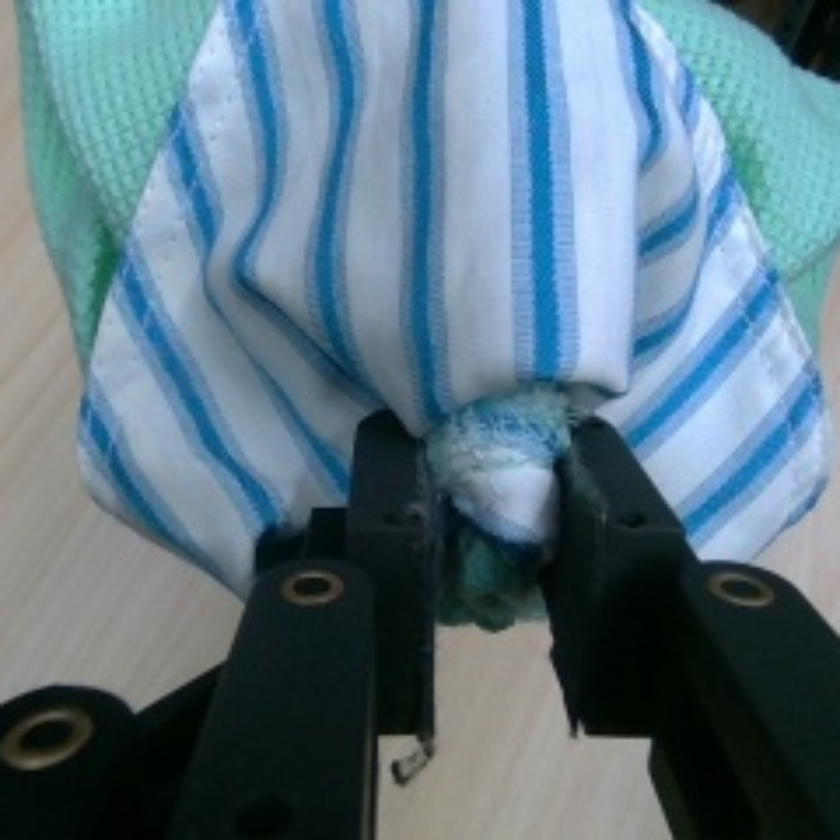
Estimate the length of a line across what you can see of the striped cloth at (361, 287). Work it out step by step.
True size ≈ 8.9 cm
Edges: (105, 303), (769, 262)
Size in the image = √((769 − 105)² + (303 − 262)²) = 665 px
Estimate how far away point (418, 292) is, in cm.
8.7
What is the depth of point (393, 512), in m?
0.08
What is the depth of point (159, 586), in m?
0.26
